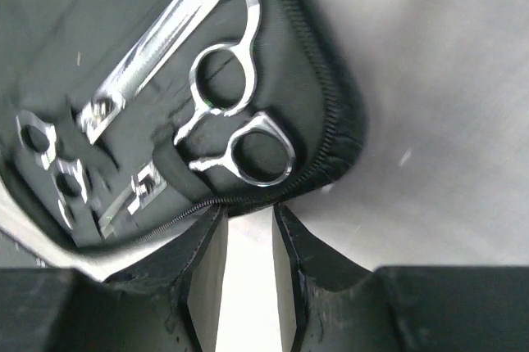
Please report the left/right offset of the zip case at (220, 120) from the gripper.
0.9 cm to the left
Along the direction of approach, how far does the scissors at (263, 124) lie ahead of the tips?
1.1 cm
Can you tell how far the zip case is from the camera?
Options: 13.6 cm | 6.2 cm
13.6 cm
